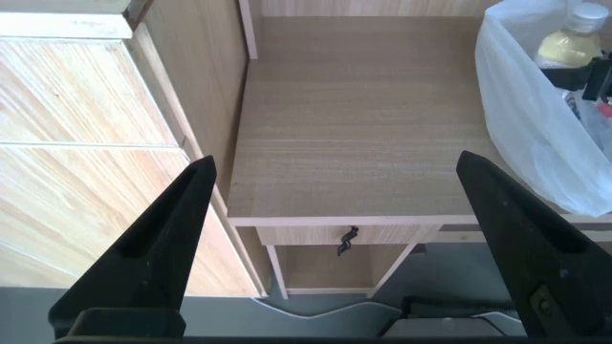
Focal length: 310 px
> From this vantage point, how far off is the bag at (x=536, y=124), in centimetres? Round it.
40 centimetres
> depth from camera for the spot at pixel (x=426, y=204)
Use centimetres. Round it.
43 centimetres
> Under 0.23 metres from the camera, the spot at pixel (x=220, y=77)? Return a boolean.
false
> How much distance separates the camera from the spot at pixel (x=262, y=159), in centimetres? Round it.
47 centimetres
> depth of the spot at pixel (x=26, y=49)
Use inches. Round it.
9 inches
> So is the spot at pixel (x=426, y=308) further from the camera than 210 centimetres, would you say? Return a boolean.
false
